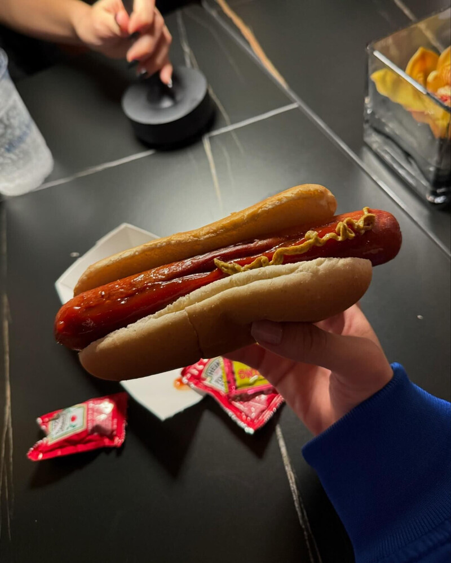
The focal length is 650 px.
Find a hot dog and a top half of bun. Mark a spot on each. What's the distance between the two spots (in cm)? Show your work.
Hot dog: at (224, 286), depth ≈ 31.2 cm
Top half of bun: at (216, 233), depth ≈ 33.0 cm
Offset in the image plane ≈ 2.7 cm
Depth offset = 33.0 - 31.2 = 1.8 cm
Straight-line distance = sqrt(offset in the image plane^2 + depth offset^2) = sqrt(2.7^2 + 1.8^2) = 3.2 cm
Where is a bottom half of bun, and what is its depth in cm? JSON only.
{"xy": [228, 316], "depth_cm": 31.4}
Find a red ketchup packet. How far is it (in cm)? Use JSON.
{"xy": [82, 427], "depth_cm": 39.2}
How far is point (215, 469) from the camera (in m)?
0.376
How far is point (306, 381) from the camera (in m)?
0.395
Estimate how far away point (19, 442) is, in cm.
40.8
